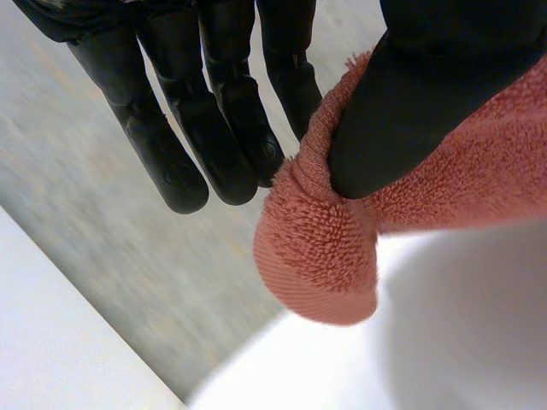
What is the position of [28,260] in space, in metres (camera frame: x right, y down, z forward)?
(-0.393, 0.085, 0.531)

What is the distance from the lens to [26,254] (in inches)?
21.34

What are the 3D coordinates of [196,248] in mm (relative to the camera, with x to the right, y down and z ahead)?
(-142, 75, 612)

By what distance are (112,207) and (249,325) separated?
330 millimetres

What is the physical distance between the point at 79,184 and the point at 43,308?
8.52 inches

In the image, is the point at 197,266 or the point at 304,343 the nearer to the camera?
the point at 304,343

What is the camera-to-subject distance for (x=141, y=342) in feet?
1.993

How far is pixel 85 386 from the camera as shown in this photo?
0.444 metres

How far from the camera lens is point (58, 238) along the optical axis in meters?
0.588

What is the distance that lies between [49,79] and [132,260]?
0.346 m

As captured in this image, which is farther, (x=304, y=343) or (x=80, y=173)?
(x=80, y=173)

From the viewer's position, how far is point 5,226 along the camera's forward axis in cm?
54.8

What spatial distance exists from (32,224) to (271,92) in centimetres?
48.3

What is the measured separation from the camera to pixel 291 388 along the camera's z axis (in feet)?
1.396

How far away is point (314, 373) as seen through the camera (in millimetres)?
419

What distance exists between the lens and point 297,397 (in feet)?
1.327

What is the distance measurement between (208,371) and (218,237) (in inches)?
9.91

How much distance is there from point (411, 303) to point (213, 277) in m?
0.347

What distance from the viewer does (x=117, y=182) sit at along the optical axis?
59.4 centimetres

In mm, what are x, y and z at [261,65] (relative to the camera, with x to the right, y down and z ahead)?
(-23, -260, 610)
